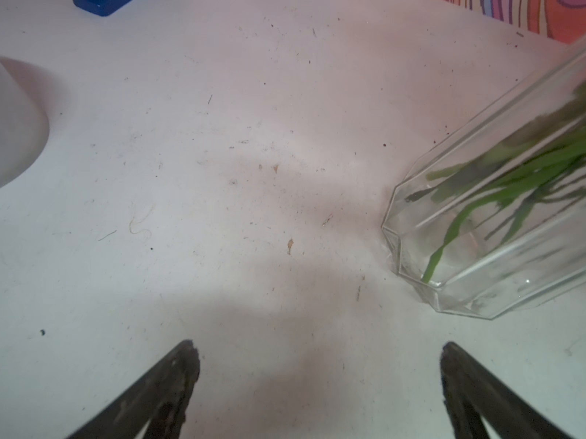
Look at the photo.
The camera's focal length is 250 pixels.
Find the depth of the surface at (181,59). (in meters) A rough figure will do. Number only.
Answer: 0.24
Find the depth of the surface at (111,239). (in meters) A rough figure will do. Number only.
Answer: 0.16
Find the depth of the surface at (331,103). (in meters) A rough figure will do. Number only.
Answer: 0.24
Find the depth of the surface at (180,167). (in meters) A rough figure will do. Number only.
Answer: 0.19
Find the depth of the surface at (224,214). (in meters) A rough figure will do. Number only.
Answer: 0.18
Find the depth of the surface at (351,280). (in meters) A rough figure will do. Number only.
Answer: 0.17
